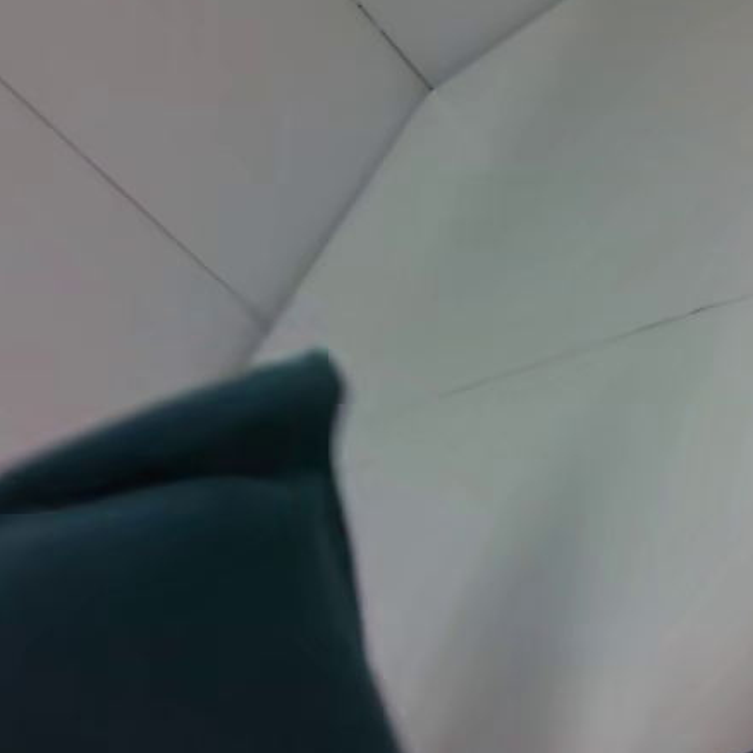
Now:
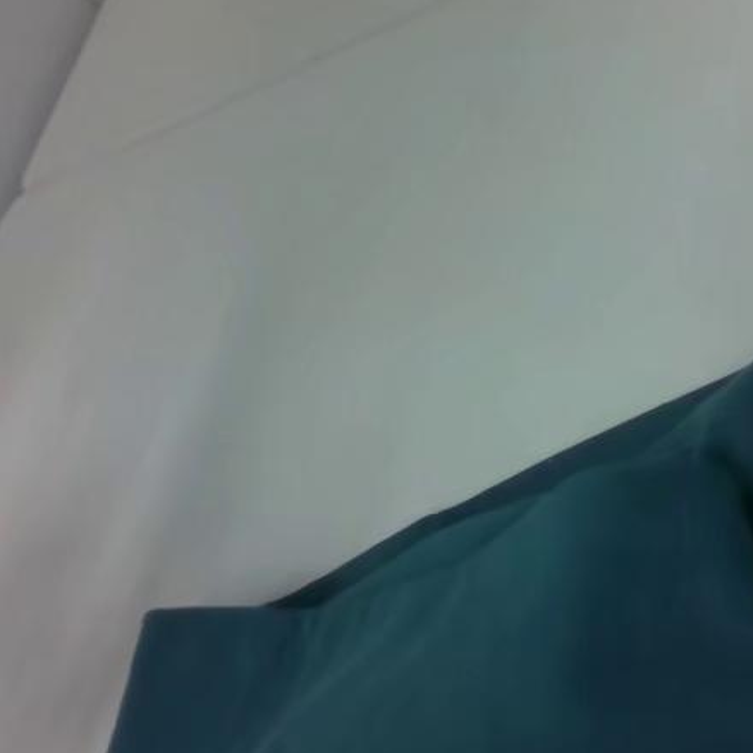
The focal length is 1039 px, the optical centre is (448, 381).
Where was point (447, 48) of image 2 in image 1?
[587, 386]
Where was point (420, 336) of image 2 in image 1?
[549, 647]
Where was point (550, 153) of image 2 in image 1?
[682, 487]
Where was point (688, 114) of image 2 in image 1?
out of view
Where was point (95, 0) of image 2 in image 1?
[267, 319]
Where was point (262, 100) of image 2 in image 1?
[411, 416]
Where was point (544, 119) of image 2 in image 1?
[676, 455]
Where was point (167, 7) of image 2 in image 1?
[331, 330]
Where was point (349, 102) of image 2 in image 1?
[493, 424]
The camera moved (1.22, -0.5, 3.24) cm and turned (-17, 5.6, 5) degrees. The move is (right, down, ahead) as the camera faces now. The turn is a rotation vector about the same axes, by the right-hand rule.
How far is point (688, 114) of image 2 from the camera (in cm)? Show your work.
Same point in image 1: out of view, so can't triangulate
Estimated depth ≈ 33.9 cm
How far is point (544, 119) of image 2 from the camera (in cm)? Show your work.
Same point in image 1: (676, 455)
Lens distortion: small
Without the rotation = (676, 455) rotated by (17, -5.6, -5) degrees = (567, 128)
Parallax in x = 567 - 544 = 23 px
Pixels from centre = 567 - 448 = 119 px
Depth = (focal length * move right - pixels from centre * move ahead) / parallax = (1039 * 1.22 - 119 * 3.24) / 23 = (1267.58 - 385.56) / 23 = 882.02 / 23 = 38.3 cm
